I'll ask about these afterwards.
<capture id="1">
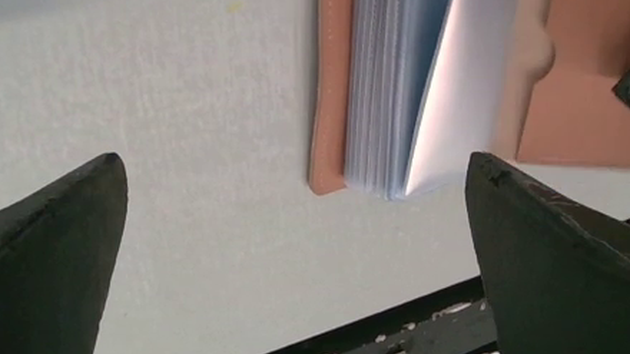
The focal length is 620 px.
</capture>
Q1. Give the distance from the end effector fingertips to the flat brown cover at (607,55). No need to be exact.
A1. 7 in

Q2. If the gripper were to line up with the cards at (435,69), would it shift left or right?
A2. right

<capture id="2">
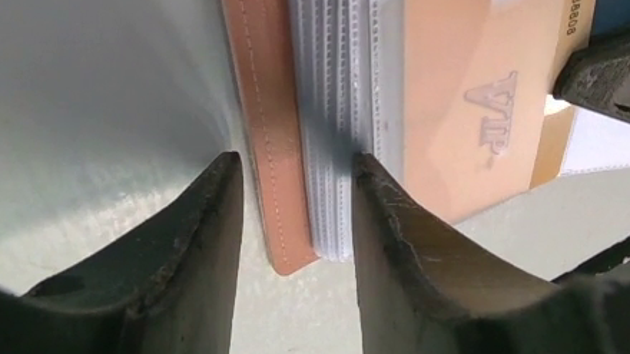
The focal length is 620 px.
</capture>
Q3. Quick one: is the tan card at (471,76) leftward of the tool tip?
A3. no

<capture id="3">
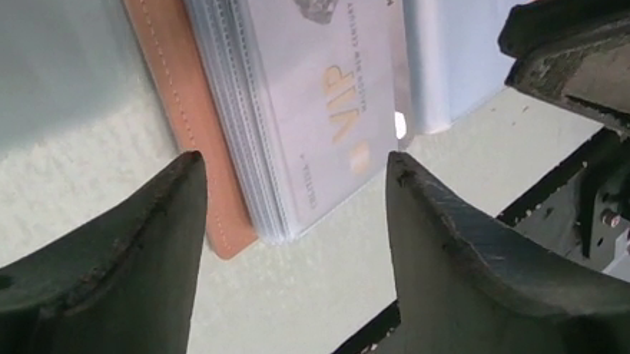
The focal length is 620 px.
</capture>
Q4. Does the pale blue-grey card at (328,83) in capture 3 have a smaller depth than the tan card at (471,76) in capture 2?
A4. no

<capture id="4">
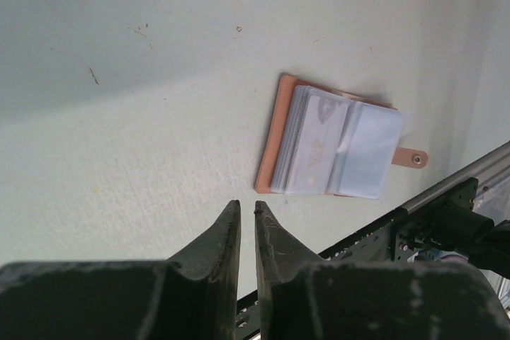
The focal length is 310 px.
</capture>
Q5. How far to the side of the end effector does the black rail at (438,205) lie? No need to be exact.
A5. right: 11 in

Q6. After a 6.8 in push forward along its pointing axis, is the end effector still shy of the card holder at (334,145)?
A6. no

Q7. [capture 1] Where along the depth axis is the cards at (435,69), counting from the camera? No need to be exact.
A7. 9 in

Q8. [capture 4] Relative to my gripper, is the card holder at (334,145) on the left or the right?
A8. right

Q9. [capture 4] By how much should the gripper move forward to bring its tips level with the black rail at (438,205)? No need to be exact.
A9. 6 in

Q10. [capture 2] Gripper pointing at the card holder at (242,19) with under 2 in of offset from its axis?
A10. yes

